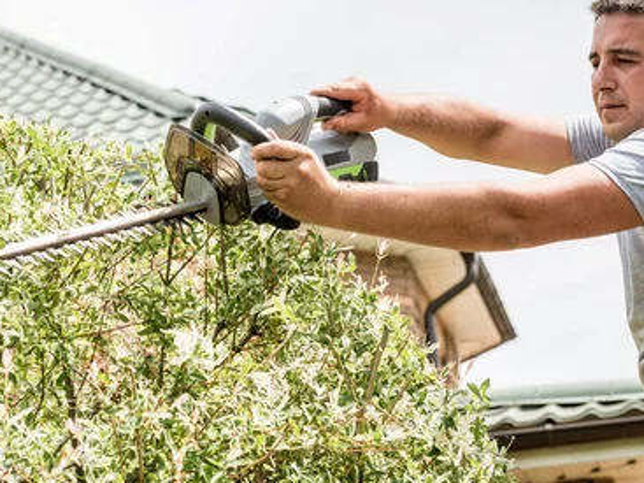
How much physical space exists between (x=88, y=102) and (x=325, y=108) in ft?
23.6

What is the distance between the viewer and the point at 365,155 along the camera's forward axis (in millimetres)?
3696

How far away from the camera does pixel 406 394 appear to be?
12.1 feet

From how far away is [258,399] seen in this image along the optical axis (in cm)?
332

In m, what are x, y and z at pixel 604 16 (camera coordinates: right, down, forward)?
(0.69, -0.55, 3.47)

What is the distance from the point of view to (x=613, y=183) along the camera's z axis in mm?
2982

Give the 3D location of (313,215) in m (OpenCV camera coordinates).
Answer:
(-0.02, -0.06, 2.95)

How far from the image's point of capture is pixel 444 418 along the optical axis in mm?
3586

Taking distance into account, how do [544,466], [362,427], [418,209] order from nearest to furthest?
[418,209], [362,427], [544,466]

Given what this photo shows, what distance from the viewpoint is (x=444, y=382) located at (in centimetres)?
393

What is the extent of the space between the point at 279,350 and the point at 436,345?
0.55 metres

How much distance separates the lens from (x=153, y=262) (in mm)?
3774

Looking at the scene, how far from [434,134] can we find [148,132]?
19.1ft

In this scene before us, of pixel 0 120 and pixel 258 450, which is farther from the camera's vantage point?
pixel 0 120

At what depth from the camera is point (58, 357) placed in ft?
11.0

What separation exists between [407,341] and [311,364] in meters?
0.36

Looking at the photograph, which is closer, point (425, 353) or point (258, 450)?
point (258, 450)

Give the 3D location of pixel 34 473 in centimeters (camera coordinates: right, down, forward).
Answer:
(-60, 49, 293)

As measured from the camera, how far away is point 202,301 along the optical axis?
3.71 metres

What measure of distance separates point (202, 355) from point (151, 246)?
0.64 meters

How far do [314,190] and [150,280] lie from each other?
0.88m

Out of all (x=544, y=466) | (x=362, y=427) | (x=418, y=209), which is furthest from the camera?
(x=544, y=466)

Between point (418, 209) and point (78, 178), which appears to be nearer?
point (418, 209)
